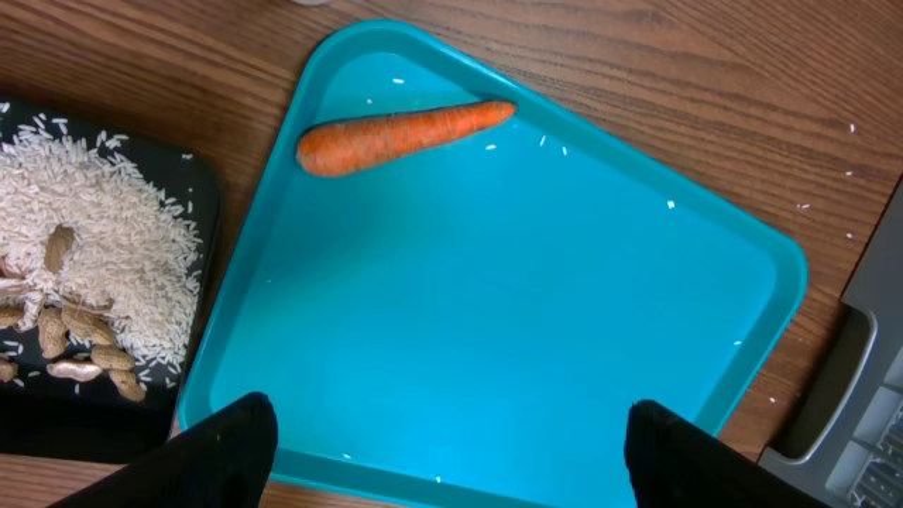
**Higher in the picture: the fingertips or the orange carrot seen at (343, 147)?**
The orange carrot seen at (343, 147)

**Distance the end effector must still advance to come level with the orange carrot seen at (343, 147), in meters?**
Approx. 0.17 m

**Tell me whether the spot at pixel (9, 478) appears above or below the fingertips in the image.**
Below

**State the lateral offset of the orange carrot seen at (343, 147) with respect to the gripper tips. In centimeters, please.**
6 cm left

